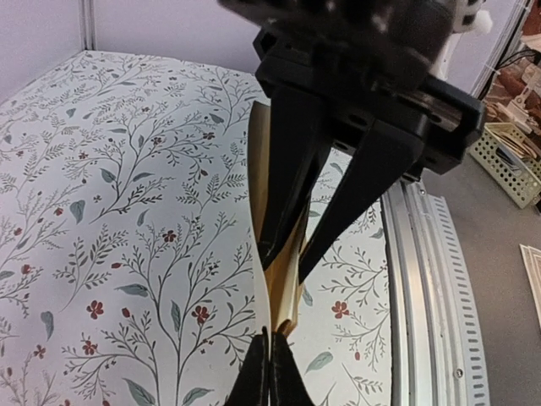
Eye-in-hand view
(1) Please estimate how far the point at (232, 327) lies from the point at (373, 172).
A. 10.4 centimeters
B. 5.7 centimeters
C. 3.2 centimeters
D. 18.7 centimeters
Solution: D
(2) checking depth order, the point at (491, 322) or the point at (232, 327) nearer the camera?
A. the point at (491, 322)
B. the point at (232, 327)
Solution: B
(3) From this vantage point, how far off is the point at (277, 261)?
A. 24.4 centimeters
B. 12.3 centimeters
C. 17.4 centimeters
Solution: B
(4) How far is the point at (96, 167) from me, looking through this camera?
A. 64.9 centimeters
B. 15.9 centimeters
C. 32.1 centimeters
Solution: C
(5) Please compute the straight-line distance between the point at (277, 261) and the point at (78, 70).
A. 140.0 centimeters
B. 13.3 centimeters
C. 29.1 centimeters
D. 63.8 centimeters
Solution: D
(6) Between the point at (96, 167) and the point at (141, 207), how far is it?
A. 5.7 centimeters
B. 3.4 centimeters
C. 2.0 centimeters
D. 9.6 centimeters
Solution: D
